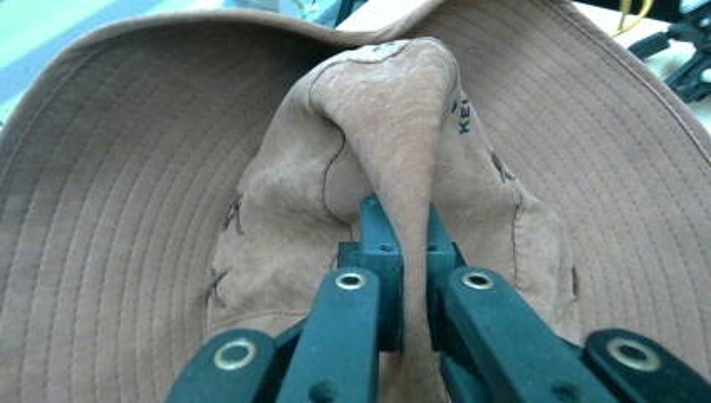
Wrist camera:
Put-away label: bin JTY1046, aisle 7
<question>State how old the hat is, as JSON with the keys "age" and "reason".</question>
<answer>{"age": null, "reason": "The hat's age can't be told from the photo."}</answer>
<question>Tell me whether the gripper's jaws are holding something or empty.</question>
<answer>Holding something</answer>
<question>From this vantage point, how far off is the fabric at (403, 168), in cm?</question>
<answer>9</answer>
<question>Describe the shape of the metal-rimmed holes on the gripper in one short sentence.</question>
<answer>The metal-rimmed holes are round.</answer>
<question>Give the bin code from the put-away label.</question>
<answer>JTY1046</answer>
